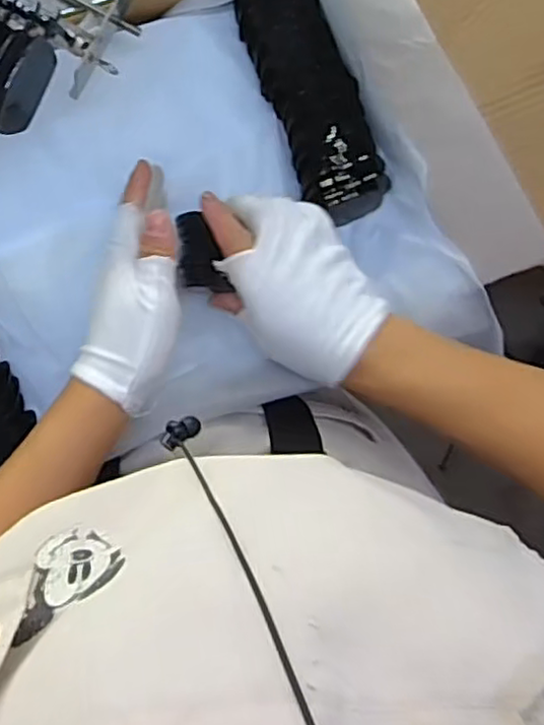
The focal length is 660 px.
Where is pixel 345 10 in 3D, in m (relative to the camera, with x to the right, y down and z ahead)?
(0.054, -0.258, 0.454)

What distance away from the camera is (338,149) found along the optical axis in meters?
0.472

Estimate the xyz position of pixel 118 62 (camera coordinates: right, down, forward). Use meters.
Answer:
(-0.113, -0.225, 0.444)

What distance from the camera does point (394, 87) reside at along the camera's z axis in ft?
1.503

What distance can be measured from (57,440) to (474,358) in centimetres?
24.5

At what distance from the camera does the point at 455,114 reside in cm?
45.1

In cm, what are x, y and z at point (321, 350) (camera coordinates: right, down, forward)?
(2.7, -1.4, 43.0)

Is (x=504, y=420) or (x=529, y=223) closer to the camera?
(x=504, y=420)

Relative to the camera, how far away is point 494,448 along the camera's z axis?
41.9 cm

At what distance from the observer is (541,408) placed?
1.319 feet

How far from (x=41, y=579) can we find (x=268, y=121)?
0.353 m

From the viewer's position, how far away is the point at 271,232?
16.67 inches

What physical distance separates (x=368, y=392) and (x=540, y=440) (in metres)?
0.094

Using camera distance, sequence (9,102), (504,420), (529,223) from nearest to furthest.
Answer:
(9,102) → (504,420) → (529,223)

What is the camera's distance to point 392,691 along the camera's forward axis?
20.9cm

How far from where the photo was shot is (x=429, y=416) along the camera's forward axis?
0.434m

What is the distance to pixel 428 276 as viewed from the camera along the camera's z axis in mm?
502

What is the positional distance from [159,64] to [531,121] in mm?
261

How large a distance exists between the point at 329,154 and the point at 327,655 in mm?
351

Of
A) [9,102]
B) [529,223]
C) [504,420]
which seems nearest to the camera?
[9,102]

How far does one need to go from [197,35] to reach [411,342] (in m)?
0.271

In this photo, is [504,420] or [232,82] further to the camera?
[232,82]
